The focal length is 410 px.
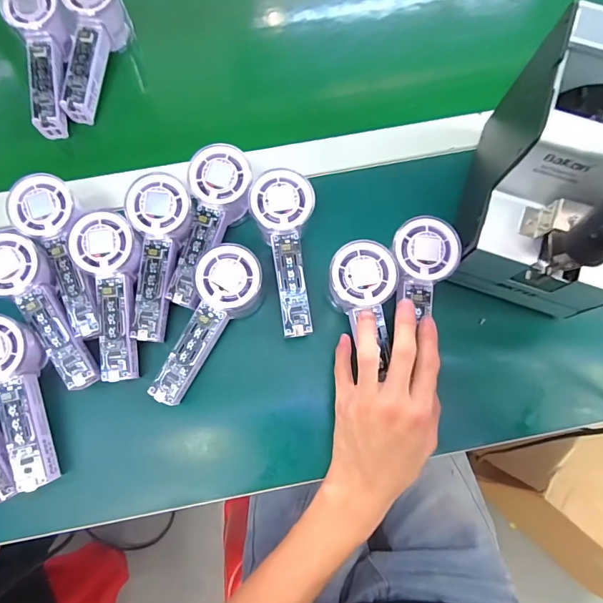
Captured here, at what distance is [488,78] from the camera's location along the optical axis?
0.55 m

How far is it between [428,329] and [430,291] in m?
0.04

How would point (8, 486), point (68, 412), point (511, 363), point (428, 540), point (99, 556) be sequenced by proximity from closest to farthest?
point (8, 486) < point (68, 412) < point (511, 363) < point (428, 540) < point (99, 556)

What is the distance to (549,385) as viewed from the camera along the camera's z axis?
1.345 feet

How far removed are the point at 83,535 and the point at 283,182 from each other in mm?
1091

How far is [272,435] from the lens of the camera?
0.38 meters

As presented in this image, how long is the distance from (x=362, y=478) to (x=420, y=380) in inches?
3.63

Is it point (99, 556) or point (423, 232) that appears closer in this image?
point (423, 232)

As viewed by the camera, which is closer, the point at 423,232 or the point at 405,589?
the point at 423,232

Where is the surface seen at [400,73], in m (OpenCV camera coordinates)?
(0.123, -0.284, 0.548)

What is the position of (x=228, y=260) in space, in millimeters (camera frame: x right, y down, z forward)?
(-63, -34, 350)

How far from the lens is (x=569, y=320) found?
420 mm

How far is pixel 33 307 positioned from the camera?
0.34 meters

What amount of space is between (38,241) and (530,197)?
42.5 cm

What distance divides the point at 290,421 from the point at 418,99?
0.45 m

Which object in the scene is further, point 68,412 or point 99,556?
point 99,556

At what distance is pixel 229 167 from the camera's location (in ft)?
1.23

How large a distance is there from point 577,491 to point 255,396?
0.72m

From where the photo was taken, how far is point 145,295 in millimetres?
361

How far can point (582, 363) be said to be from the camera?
0.42m

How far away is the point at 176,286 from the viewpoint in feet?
1.21

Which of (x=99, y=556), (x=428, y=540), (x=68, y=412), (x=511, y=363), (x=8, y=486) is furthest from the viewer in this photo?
(x=99, y=556)

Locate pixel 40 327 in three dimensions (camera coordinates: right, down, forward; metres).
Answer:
(-0.229, 0.023, 0.343)
